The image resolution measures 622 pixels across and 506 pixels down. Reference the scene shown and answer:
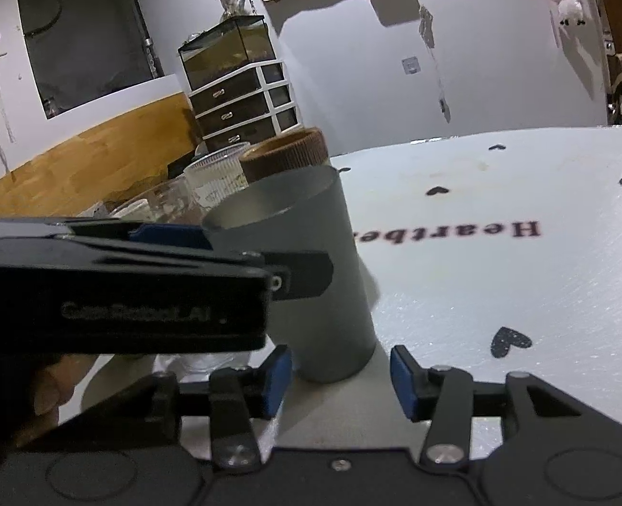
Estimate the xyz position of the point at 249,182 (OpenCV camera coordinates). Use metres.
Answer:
(-0.049, -0.056, 0.278)

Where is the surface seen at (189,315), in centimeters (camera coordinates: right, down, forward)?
(-2.9, 1.5, 8.1)

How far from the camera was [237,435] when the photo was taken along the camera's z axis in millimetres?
63

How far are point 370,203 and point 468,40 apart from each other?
0.890m

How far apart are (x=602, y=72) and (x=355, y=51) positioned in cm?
84.0

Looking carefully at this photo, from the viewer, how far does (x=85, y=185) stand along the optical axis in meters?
1.097

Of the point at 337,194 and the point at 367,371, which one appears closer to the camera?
the point at 337,194

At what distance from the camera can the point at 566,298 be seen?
0.184 meters

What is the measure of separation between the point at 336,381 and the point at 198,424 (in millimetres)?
94

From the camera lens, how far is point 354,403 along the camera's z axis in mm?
183

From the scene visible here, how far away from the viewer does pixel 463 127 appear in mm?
1069

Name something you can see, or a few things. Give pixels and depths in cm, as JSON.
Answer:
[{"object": "tabletop", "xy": [551, 267], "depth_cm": 21.4}]

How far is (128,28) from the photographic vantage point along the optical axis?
4.190 feet

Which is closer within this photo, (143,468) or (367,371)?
(143,468)

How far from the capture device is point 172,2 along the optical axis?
1.242 m

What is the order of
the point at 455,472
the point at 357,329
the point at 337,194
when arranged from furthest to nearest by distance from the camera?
1. the point at 357,329
2. the point at 337,194
3. the point at 455,472

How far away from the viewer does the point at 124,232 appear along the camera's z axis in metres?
0.173

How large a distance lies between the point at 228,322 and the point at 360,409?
122 mm
